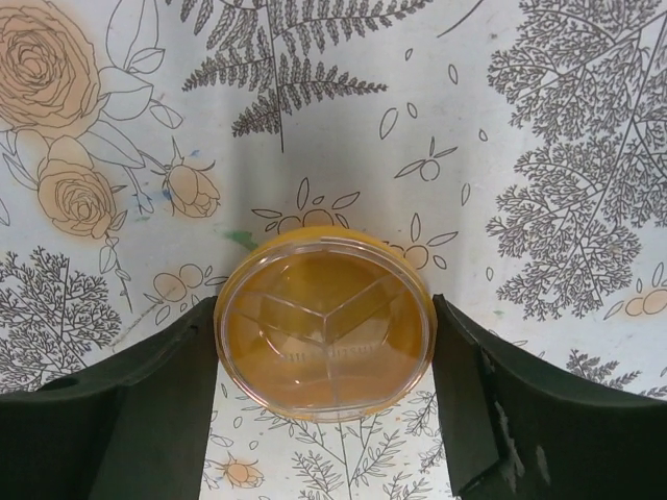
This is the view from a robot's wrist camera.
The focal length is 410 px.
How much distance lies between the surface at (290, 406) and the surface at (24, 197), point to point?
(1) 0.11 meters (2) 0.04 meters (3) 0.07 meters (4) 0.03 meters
1
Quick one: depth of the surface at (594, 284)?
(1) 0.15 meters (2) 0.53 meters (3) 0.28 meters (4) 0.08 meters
1
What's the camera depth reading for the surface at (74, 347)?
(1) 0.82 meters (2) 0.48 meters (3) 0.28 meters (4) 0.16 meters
4
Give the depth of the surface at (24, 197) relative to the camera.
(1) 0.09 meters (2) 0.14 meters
2
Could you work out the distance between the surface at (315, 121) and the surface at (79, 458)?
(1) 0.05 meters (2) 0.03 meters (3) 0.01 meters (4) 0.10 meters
4
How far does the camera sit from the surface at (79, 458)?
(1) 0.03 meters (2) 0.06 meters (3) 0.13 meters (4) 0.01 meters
2
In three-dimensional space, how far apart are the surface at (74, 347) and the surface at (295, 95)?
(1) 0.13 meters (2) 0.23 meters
1
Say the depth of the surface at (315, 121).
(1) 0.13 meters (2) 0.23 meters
1
